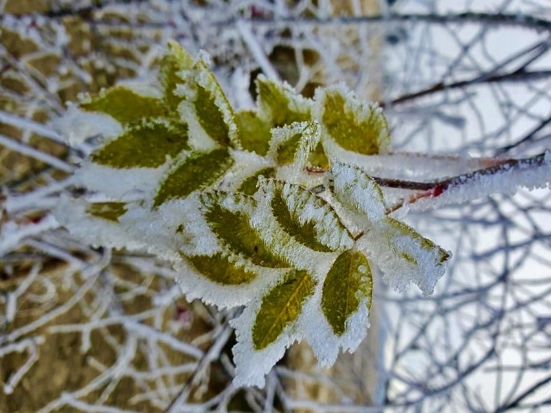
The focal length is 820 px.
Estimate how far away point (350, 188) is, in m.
0.177
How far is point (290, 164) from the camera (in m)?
0.189
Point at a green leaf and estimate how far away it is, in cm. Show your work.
Pixel: (144, 145)
Endpoints: (92, 160), (187, 133)
Size in the image = √((187 − 92)² + (160 − 133)²) = 99 px
Physical size ≈ 2.5 cm
Distance = focal length × physical size ÷ size in the image = 820 × 2.5 ÷ 99 = 20.7 cm
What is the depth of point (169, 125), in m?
0.208
